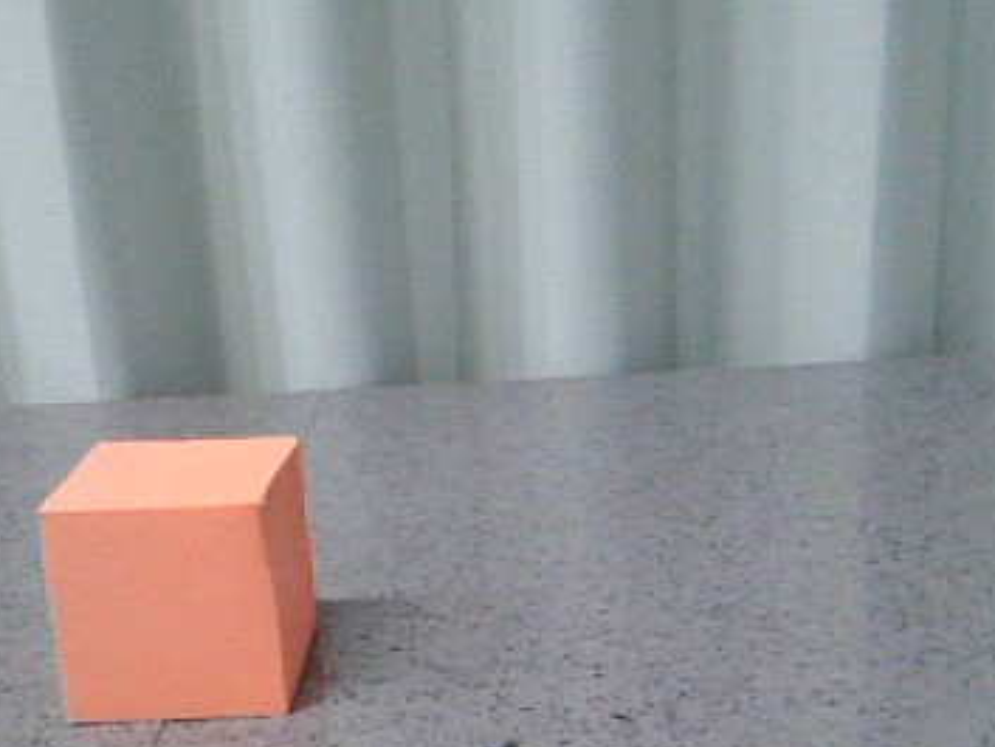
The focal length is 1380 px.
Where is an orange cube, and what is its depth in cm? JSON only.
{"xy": [176, 579], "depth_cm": 36.5}
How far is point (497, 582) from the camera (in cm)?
45.4
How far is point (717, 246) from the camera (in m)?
0.689
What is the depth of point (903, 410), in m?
0.611
